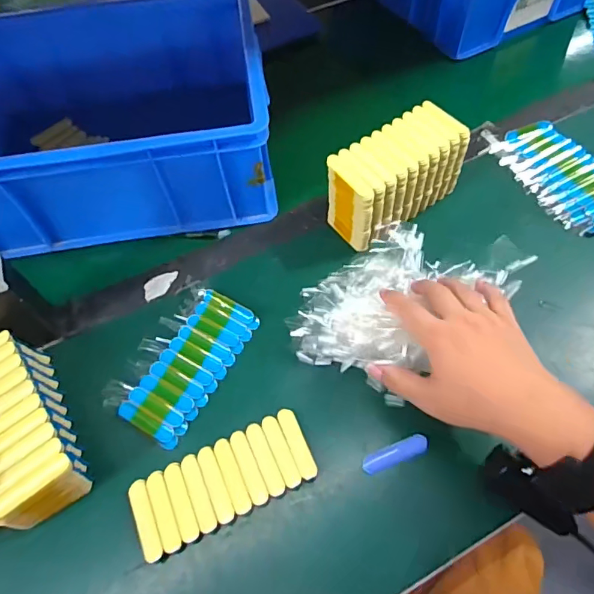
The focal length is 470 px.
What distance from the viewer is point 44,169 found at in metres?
0.465

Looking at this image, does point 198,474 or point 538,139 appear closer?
point 198,474

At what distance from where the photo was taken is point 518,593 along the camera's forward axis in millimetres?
527

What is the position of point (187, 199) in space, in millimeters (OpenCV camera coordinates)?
(-127, -114, 530)

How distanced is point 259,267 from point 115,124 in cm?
43.1

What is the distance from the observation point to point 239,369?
1.565 ft

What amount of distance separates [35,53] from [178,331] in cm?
46.1

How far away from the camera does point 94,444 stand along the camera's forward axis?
17.55 inches

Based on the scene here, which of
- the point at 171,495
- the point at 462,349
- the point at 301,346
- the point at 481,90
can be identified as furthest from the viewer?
the point at 481,90

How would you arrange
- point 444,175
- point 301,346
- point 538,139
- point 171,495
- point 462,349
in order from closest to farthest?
1. point 462,349
2. point 171,495
3. point 301,346
4. point 444,175
5. point 538,139

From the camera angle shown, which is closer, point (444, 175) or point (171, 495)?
point (171, 495)

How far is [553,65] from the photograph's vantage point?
0.870 meters

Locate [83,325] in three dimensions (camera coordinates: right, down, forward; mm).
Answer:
(-233, 30, 512)

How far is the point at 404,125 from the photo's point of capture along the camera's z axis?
1.646ft

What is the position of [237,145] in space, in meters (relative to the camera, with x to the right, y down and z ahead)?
(-0.061, -0.156, 0.465)

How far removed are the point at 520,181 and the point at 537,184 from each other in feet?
0.064

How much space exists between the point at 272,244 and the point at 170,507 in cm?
29.1

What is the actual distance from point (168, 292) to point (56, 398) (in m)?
0.152

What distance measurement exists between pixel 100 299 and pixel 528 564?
1.872 ft

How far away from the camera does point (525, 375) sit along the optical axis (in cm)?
35.3

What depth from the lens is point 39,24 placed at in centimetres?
60.5

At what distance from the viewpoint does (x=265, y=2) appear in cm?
78.8

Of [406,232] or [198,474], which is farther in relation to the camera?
[406,232]
